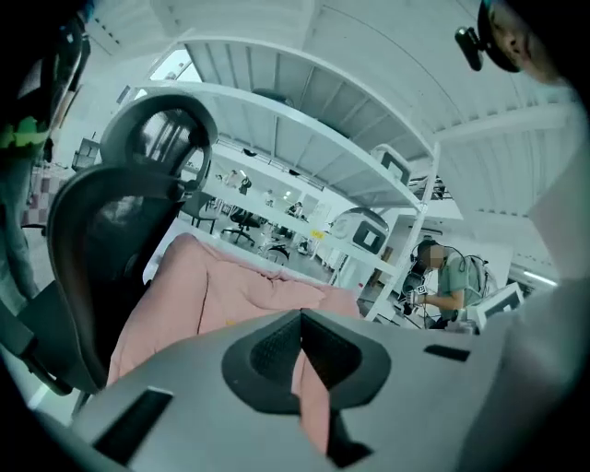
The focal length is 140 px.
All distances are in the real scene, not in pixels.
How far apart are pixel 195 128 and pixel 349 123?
1064 mm

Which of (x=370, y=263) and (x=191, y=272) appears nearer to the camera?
(x=191, y=272)

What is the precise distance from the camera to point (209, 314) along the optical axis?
31.2cm

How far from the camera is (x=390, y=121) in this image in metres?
0.622

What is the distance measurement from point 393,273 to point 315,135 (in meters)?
0.849

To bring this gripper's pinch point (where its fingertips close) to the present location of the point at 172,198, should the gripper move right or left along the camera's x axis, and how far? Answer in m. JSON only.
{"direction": "left", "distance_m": 0.268}

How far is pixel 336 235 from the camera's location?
859mm

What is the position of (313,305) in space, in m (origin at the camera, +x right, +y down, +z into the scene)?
(0.055, 0.231, 0.445)

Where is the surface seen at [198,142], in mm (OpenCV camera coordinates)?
(-218, -210, 233)

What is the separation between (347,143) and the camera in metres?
0.528

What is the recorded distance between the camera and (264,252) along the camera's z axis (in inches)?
54.50

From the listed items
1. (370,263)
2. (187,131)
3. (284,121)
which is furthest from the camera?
(370,263)

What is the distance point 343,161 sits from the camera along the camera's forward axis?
0.690 metres

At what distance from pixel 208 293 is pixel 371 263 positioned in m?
0.706

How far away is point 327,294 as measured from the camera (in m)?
0.480

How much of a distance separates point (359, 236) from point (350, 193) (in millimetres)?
492

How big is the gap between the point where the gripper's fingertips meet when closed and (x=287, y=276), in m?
0.358

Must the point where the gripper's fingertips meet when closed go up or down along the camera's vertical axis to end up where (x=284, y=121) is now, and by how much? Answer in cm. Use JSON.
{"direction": "up", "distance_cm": 59.8}

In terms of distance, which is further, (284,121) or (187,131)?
(284,121)

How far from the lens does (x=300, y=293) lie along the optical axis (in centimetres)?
42.9

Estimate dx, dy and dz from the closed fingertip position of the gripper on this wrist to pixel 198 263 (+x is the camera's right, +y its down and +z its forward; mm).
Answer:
(-266, 13, 207)

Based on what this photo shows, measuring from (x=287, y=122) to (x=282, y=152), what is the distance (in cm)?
37.7

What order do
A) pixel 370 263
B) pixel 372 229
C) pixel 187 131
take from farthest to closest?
pixel 372 229 → pixel 370 263 → pixel 187 131

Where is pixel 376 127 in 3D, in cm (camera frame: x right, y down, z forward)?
(54.4, -76.1, 73.7)

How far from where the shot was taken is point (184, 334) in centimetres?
23.3

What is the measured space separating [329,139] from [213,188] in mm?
522

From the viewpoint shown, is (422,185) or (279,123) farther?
(422,185)
